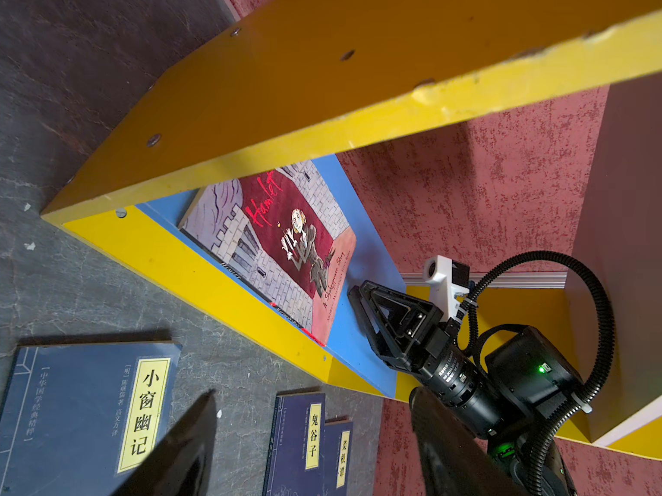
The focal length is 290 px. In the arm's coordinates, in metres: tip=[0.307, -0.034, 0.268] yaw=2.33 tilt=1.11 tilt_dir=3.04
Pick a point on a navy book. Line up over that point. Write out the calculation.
Navy book: at (86, 409)
Going straight down, the gripper lands at: (36, 340)
Error right in the picture ≈ 0.035 m
Error up in the picture ≈ -0.057 m
Picture right, in the arm's axes = (cos(yaw), sin(yaw)) = (cos(2.33), sin(2.33)) = (-0.688, 0.725)
Picture up, in the arm's axes = (-sin(yaw), cos(yaw)) = (-0.725, -0.688)
Move = error right × picture right + error up × picture up = 0.035 × (-0.688, 0.725) + (-0.057) × (-0.725, -0.688) = (0.017, 0.065) m
New position = tip + move = (0.307, -0.034) + (0.017, 0.065) = (0.324, 0.031) m
Length of the move = √(0.017² + 0.065²) = 0.067 m
Already lined up (within 0.02 m)? 0.067 ≥ 0.02, so no
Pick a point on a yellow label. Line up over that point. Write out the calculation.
Yellow label: at (152, 367)
Going straight down, the gripper lands at: (36, 340)
Error right in the picture ≈ 0.088 m
Error up in the picture ≈ -0.035 m
Picture right, in the arm's axes = (cos(yaw), sin(yaw)) = (cos(2.33), sin(2.33)) = (-0.688, 0.725)
Picture up, in the arm's axes = (-sin(yaw), cos(yaw)) = (-0.725, -0.688)
Move = error right × picture right + error up × picture up = 0.088 × (-0.688, 0.725) + (-0.035) × (-0.725, -0.688) = (-0.035, 0.088) m
New position = tip + move = (0.307, -0.034) + (-0.035, 0.088) = (0.272, 0.054) m
Length of the move = √((-0.035)² + 0.088²) = 0.095 m
Already lined up (within 0.02 m)? 0.095 ≥ 0.02, so no
